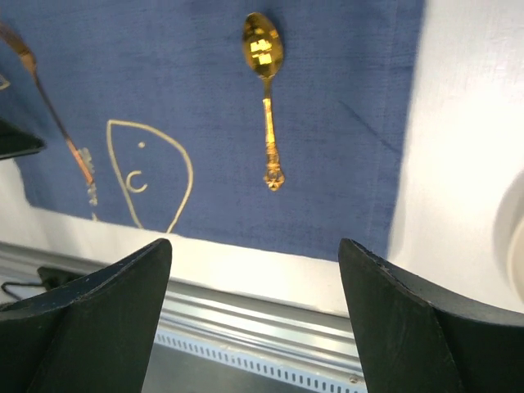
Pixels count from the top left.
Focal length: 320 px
1. Turning the picture 90 degrees clockwise into portrait, which half would hold the blue cloth at (159,65), the bottom or top?
1) bottom
2) top
2
2. After flipping this image so left swaps with right, is the blue cloth at (159,65) on the right or left?
1) left
2) right
2
